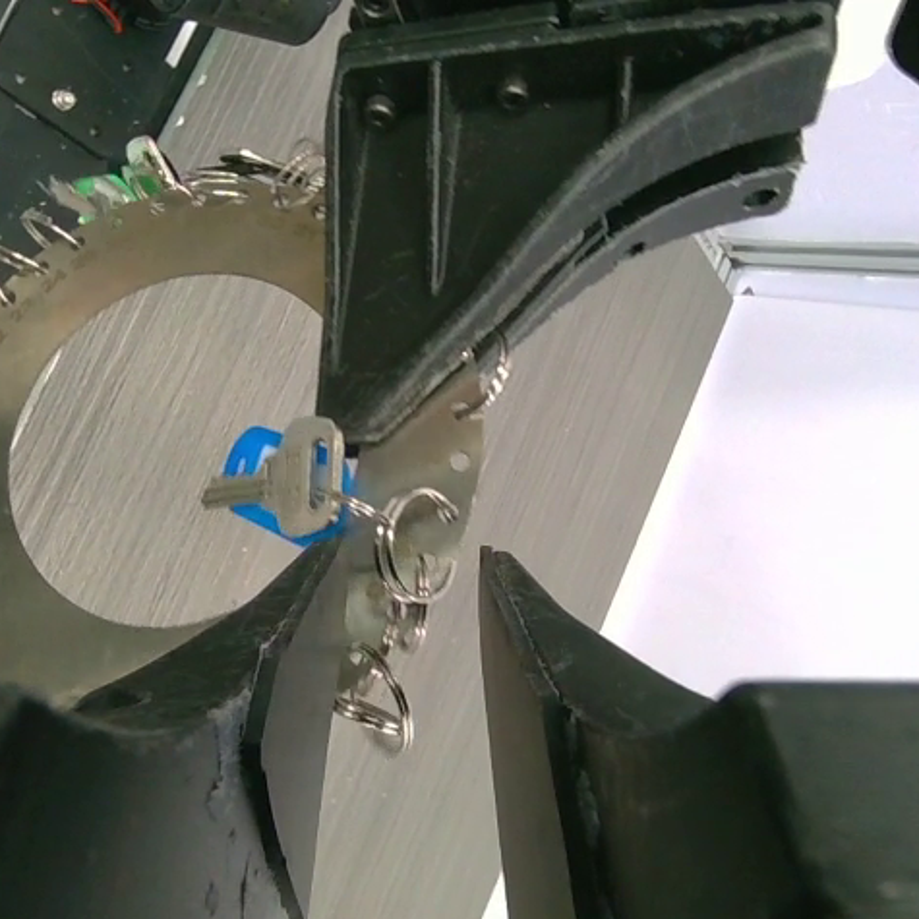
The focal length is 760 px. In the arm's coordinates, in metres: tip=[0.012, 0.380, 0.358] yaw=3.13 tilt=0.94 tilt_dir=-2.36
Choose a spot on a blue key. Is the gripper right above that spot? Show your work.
Blue key: at (258, 444)
Where the gripper would land: (393, 549)
Gap right in the picture ≈ -0.005 m
Gap up in the picture ≈ 0.015 m
Picture right, in the arm's axes = (cos(yaw), sin(yaw)) = (cos(3.13), sin(3.13)) = (-1.000, 0.012)
Picture up, in the arm's axes = (-sin(yaw), cos(yaw)) = (-0.012, -1.000)
Move = gap right × picture right + gap up × picture up = -0.005 × (-1.000, 0.012) + 0.015 × (-0.012, -1.000) = (0.005, -0.015) m
New position = tip + move = (0.012, 0.380) + (0.005, -0.015) = (0.017, 0.365) m
Distance to move = √(0.005² + (-0.015)²) = 0.016 m
Lined up (within 0.02 m)? 0.016 < 0.02, so yes
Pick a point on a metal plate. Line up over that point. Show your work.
Metal plate: at (47, 647)
Where the gripper would land: (393, 549)
Gap right in the picture ≈ -0.048 m
Gap up in the picture ≈ -0.033 m
Picture right, in the arm's axes = (cos(yaw), sin(yaw)) = (cos(3.13), sin(3.13)) = (-1.000, 0.012)
Picture up, in the arm's axes = (-sin(yaw), cos(yaw)) = (-0.012, -1.000)
Move = gap right × picture right + gap up × picture up = -0.048 × (-1.000, 0.012) + (-0.033) × (-0.012, -1.000) = (0.048, 0.032) m
New position = tip + move = (0.012, 0.380) + (0.048, 0.032) = (0.060, 0.412) m
Distance to move = √(0.048² + 0.032²) = 0.058 m
Already lined up (within 0.02 m)? 0.058 ≥ 0.02, so no
